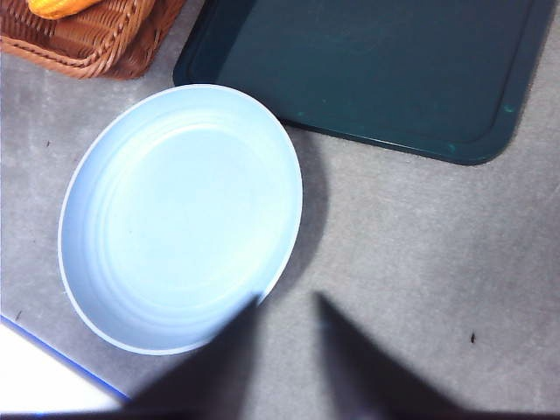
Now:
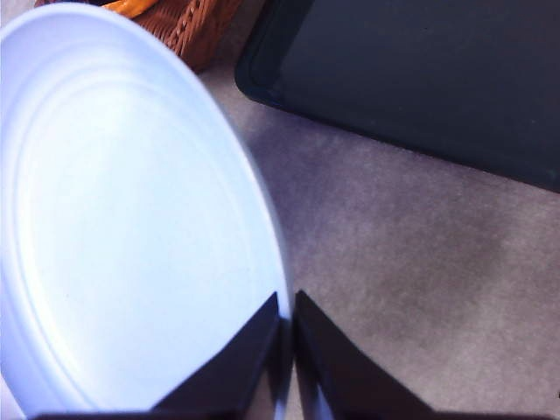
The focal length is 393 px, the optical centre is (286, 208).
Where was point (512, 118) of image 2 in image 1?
[418, 104]
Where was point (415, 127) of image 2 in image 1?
[337, 116]
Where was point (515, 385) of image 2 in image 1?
[434, 335]
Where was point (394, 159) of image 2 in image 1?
[321, 146]
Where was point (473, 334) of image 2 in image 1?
[396, 294]
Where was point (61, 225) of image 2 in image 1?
out of view
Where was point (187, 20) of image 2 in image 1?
[124, 23]
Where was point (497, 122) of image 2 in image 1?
[406, 108]
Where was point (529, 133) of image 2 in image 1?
[432, 115]
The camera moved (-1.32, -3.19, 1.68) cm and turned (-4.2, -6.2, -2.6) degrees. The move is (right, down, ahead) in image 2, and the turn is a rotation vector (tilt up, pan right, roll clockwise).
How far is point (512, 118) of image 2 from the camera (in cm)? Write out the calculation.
Same point in image 1: (418, 104)
Lens distortion: small
With the camera's turn undone = (418, 104) rotated by (4.2, 6.2, 2.6) degrees = (477, 75)
Shift in y = 75 − 118 = -43 px
Pixels from centre = 75 − 208 = -133 px
Depth = (focal length × move down − pixels from centre × move ahead) ÷ shift = (393 × (-3.19) − (-133) × 1.68) ÷ (-43) = (-1253.67 − (-223.44)) ÷ (-43) = -1030.23 ÷ (-43) = 24.0 cm
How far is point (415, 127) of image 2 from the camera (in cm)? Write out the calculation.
Same point in image 1: (337, 116)
Lens distortion: small
With the camera's turn undone = (337, 116) rotated by (4.2, 6.2, 2.6) degrees = (388, 86)
Shift in y = 86 − 127 = -41 px
Pixels from centre = 86 − 208 = -122 px
Depth = (focal length × move down − pixels from centre × move ahead) ÷ shift = (393 × (-3.19) − (-122) × 1.68) ÷ (-41) = (-1253.67 − (-204.96)) ÷ (-41) = -1048.71 ÷ (-41) = 25.6 cm
